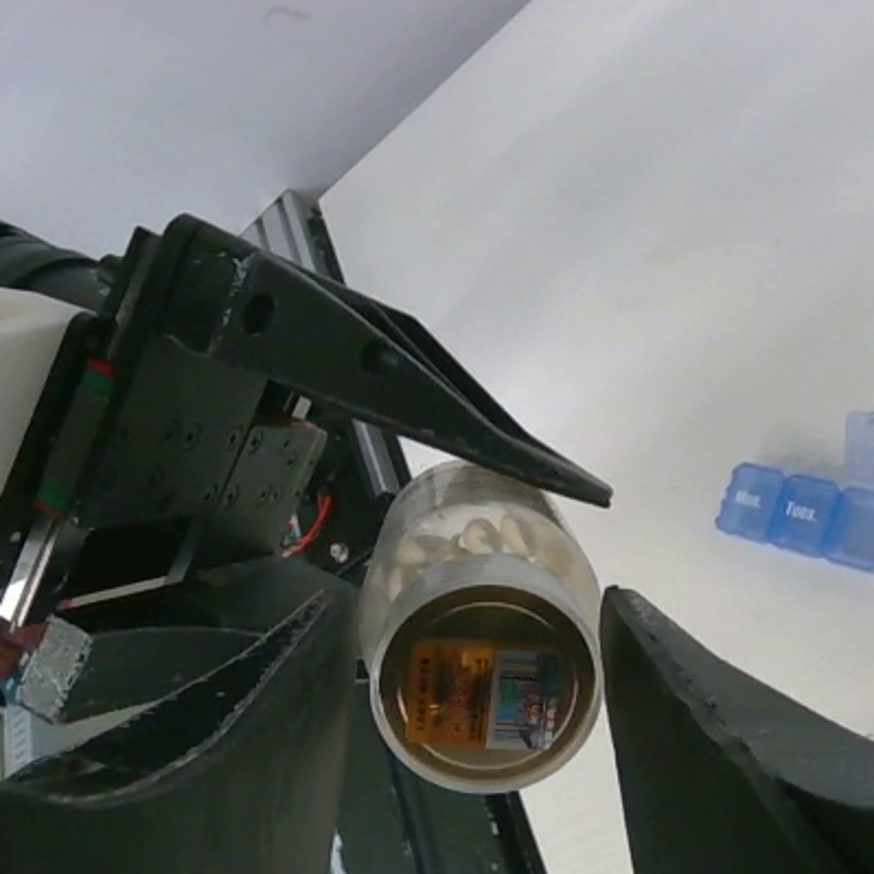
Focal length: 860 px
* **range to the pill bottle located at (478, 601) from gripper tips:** 0.5cm
